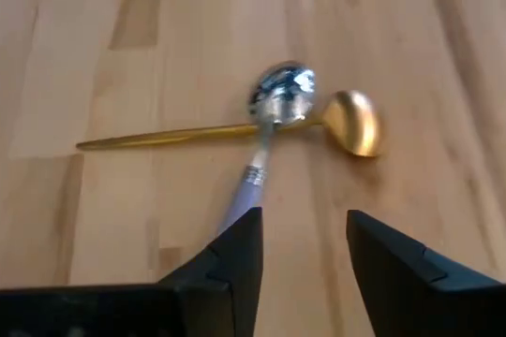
The Euclidean distance from the gripper fingertips to the gold spoon is 0.08 meters.
The distance between the lens and the purple handle is 0.15 meters.
The arm's lateral step to align the jaws with the purple handle is 0.03 meters left.
